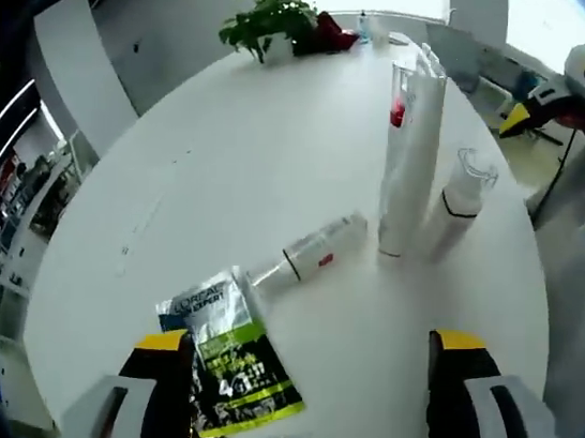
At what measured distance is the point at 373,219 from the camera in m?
0.241

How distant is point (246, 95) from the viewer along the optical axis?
21.22 inches

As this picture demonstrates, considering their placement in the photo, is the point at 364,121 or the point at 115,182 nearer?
the point at 364,121

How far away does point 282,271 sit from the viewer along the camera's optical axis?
0.209 m

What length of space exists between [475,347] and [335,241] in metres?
0.151

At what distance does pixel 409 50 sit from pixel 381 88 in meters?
0.591

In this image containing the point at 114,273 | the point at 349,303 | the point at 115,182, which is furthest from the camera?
the point at 115,182

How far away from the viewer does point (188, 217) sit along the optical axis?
0.302 metres

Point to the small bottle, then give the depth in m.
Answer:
[313,252], 0.201 m

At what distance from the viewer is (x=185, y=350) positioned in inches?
3.23

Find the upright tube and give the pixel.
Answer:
[408,155]

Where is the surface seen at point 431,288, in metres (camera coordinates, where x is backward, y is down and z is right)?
(-0.181, 0.066, 0.132)

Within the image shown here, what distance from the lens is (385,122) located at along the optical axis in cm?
34.9

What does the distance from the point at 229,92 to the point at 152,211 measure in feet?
1.493

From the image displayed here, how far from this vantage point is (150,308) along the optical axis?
227 mm

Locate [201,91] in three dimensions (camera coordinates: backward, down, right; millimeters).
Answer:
(-697, -472, -339)

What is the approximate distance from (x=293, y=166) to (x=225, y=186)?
0.103m

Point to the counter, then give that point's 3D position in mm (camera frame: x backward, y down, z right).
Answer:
(227, 167), at (-350, -83, -105)

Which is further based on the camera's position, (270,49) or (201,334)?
(270,49)

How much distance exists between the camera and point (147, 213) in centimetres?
33.4
